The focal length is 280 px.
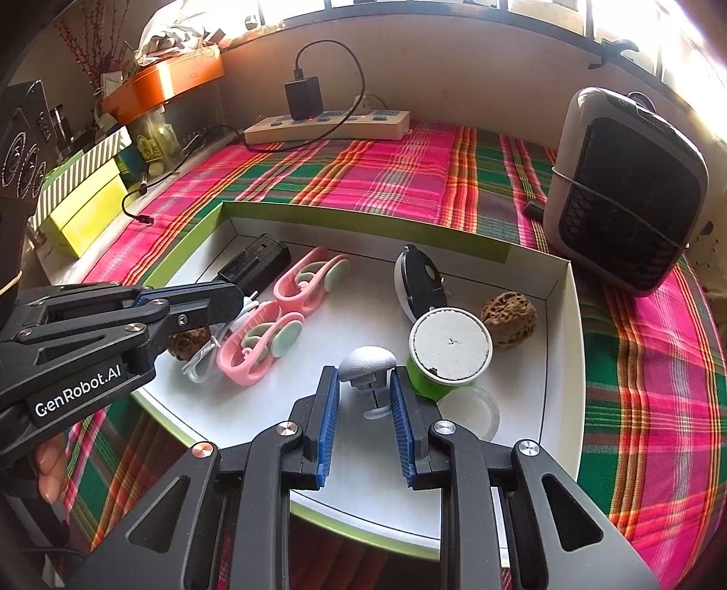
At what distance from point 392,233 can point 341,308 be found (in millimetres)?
52

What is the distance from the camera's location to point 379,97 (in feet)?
1.208

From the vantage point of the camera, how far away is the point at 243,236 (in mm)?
210

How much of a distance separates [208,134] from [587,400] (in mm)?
673

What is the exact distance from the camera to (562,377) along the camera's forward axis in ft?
0.338

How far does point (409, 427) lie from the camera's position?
0.260 feet

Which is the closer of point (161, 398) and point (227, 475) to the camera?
point (227, 475)

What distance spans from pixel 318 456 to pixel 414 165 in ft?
0.930

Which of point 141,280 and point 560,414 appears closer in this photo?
point 560,414

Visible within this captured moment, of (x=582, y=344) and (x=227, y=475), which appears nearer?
(x=227, y=475)

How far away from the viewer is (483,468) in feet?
0.192

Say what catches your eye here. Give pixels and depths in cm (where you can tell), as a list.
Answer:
- white cable [200, 363]
- walnut [509, 318]: 11.5 cm
- green-based white disc [450, 347]: 10.4 cm

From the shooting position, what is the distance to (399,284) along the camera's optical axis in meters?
0.127

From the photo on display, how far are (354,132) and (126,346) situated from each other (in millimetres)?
363

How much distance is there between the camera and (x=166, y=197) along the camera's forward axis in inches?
11.88

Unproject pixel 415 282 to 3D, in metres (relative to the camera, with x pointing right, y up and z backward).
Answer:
(0.025, 0.010, -0.127)

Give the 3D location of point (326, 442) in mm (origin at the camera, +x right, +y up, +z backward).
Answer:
(-11, -42, -78)

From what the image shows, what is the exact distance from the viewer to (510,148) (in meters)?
0.306
